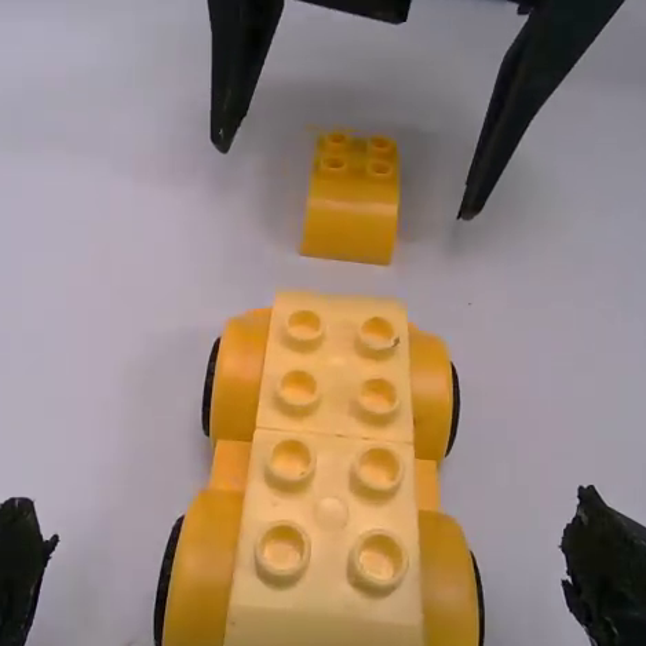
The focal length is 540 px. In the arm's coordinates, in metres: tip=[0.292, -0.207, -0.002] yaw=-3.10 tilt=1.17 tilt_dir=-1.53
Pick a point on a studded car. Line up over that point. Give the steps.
Studded car: pixel (331, 496)
Spot straight below the gripper: (301, 534)
Error right in the image ≈ 0.005 m
Error up in the image ≈ 0.007 m
Image right, in the arm's axes = (cos(yaw), sin(yaw)) = (cos(-3.10), sin(-3.10)) = (-0.999, -0.042)
Image up, in the arm's axes = (-sin(yaw), cos(yaw)) = (0.042, -0.999)
Move = error right × image right + error up × image up = 0.005 × (-0.999, -0.042) + 0.007 × (0.042, -0.999) = (-0.005, -0.007) m
Goal = tip + move = (0.292, -0.207) + (-0.005, -0.007) = (0.287, -0.214) m
Length of the move = √((-0.005)² + (-0.007)²) = 0.009 m
Lined up before the move (within 0.02 m)? 0.009 < 0.02, so yes
